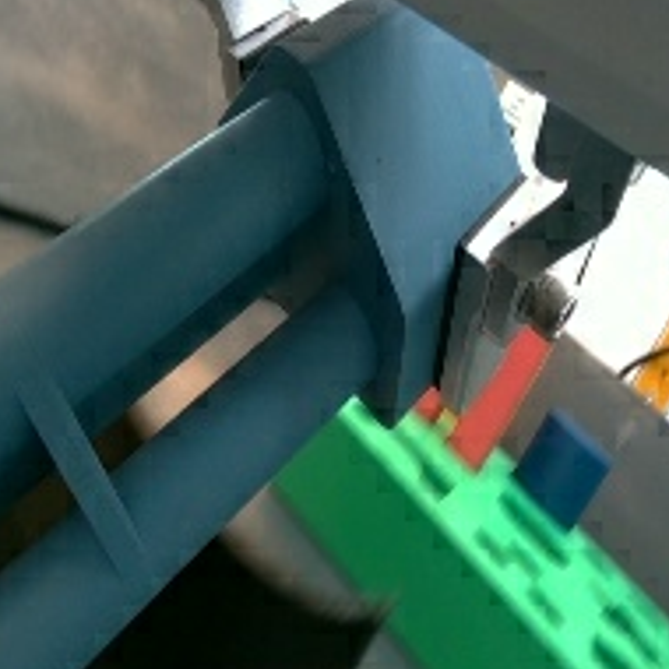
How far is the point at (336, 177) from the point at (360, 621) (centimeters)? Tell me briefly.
Approximately 6.9cm.
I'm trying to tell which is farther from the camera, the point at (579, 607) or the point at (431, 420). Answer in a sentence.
The farther one is the point at (431, 420).
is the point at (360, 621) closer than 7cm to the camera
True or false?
False.
